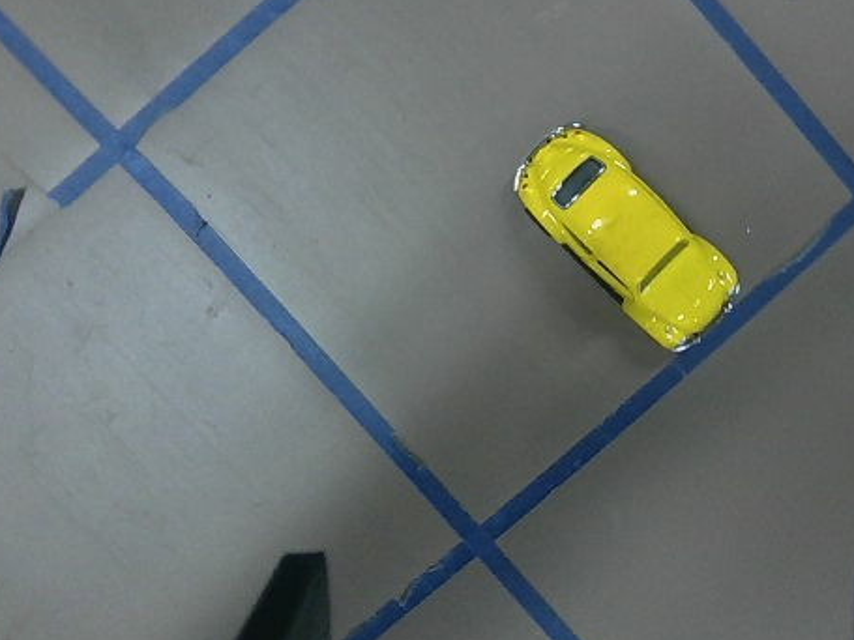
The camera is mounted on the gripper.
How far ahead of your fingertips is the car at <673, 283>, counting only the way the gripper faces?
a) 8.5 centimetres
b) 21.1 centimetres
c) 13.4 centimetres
b) 21.1 centimetres
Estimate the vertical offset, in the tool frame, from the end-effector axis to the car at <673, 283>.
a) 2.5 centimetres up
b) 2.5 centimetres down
a) 2.5 centimetres up
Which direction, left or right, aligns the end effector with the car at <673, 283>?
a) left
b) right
b) right
